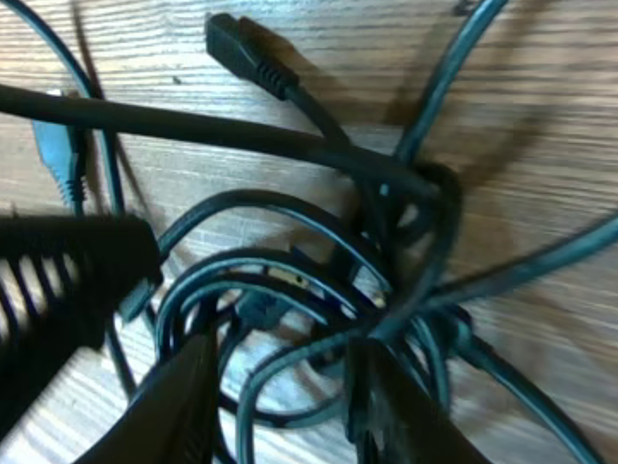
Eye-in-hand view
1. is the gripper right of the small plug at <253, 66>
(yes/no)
yes
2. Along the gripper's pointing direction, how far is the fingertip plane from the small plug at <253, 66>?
10.4 cm
